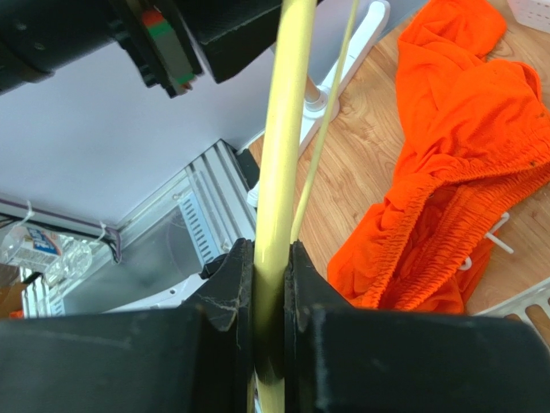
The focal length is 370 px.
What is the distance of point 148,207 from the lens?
717 mm

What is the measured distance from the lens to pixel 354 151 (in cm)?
54.7

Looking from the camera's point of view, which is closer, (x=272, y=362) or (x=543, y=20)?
(x=272, y=362)

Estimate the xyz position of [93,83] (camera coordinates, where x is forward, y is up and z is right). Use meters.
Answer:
(0.490, 0.165, -0.243)

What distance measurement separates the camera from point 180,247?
65.4cm

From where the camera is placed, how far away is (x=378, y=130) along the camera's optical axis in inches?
21.15

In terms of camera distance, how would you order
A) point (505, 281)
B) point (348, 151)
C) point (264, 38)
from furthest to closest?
point (348, 151) → point (505, 281) → point (264, 38)

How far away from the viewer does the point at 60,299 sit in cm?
76.9

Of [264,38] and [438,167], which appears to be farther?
[438,167]

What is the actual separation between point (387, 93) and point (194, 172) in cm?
36.2

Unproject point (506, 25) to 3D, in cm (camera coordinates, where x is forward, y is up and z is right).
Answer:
(48.2, 23.9, 30.5)

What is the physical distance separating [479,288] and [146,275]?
53.2cm

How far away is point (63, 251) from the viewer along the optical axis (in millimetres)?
712

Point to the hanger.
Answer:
(288, 129)

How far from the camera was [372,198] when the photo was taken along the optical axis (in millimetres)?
514

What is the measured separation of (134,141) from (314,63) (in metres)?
0.324

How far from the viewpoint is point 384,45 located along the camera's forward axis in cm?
57.2

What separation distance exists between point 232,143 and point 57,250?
1.266 ft
